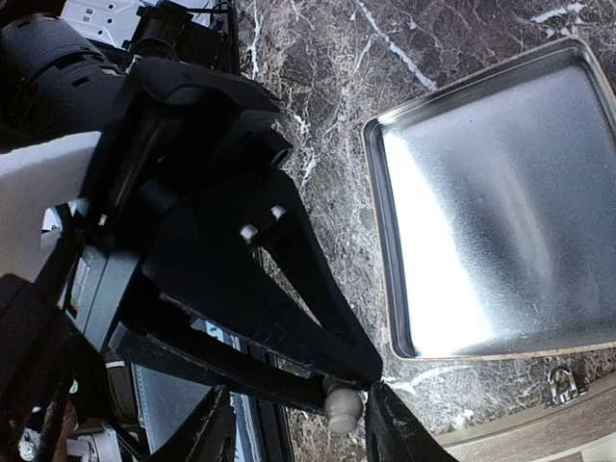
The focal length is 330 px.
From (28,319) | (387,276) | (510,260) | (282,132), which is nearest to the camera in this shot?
(28,319)

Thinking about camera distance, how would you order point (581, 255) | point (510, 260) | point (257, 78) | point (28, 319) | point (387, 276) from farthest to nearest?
1. point (257, 78)
2. point (387, 276)
3. point (510, 260)
4. point (581, 255)
5. point (28, 319)

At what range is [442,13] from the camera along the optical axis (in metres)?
0.197

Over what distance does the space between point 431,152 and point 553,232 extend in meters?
0.095

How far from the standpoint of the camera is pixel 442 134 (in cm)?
19.9

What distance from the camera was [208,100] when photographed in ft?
0.236

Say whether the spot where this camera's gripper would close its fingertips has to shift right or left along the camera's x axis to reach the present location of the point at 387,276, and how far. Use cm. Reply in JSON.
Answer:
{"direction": "right", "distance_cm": 5.9}

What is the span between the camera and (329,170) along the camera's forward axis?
27.0 centimetres

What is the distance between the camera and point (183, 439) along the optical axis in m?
0.062

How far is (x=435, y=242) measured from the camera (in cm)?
19.9

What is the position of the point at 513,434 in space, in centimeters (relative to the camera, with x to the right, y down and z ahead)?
(11.2, 10.6, 12.4)

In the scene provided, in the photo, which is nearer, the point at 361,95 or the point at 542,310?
the point at 542,310

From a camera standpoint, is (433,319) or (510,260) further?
(433,319)

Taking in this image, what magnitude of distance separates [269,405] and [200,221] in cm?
28.9

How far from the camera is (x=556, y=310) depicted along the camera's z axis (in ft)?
0.455

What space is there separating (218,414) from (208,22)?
595 mm

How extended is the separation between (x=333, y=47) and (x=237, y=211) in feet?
0.858

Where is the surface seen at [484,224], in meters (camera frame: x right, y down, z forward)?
(0.110, -0.004, 0.176)

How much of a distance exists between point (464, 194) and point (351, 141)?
0.343 ft

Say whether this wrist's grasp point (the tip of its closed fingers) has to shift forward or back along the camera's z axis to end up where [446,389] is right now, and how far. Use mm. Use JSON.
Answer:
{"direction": "forward", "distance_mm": 86}

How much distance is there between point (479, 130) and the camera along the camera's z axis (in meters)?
0.179

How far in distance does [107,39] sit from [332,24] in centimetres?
26.7

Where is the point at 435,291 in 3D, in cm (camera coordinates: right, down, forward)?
(8.6, 3.8, 19.5)

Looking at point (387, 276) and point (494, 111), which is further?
point (387, 276)

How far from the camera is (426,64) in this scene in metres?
0.208

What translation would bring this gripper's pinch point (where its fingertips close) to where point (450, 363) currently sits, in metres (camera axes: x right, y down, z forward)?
(0.095, 0.031, 0.088)

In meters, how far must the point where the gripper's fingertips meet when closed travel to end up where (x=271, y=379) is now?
0.011
